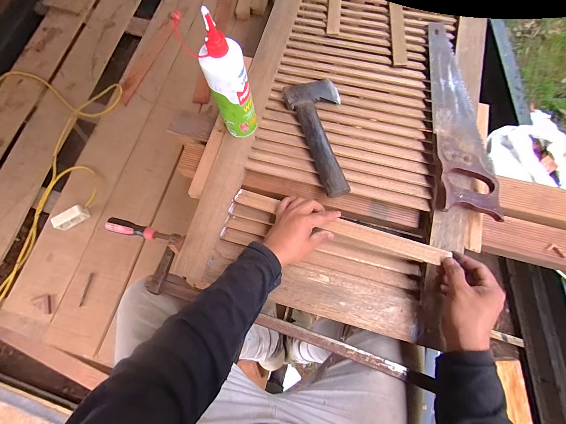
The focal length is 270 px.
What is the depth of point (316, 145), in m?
0.536
